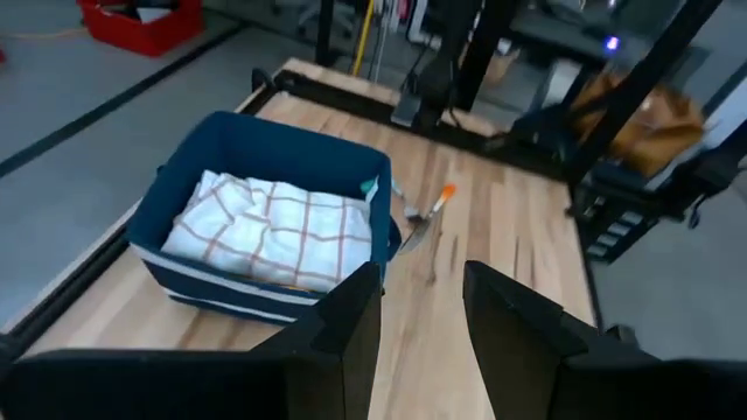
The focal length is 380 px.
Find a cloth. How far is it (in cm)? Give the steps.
Pixel: (278, 233)
Edges: (184, 211), (370, 254)
Span in pixels = √((370 - 184)² + (254 - 211)²) = 191 px
Actual span ≈ 24.6 cm
Depth = focal length · actual span / span in pixels = 380 · 24.6 / 191 = 48.9 cm
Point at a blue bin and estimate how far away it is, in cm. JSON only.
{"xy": [245, 146], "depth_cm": 61.4}
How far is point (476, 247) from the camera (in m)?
0.744
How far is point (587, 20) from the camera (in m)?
1.360
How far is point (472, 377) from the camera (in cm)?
53.6
